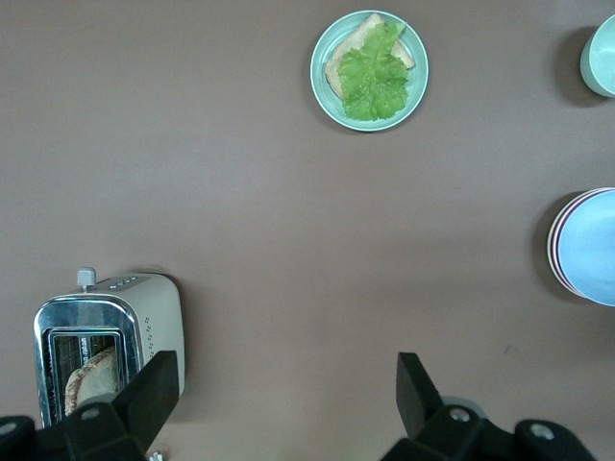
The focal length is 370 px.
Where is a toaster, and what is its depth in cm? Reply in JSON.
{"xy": [105, 345], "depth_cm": 54.0}
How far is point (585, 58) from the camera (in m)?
0.609
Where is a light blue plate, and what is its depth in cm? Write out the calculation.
Position in the image: (595, 244)
Opposite edges: (586, 200), (586, 297)
Apparent size = 297 − 200 = 97 px
Actual size ≈ 16.7 cm
Distance = focal length × actual size ÷ apparent size = 370 × 16.7 ÷ 97 = 63.7 cm
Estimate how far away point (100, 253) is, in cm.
68.5
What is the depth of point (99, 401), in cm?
11.3
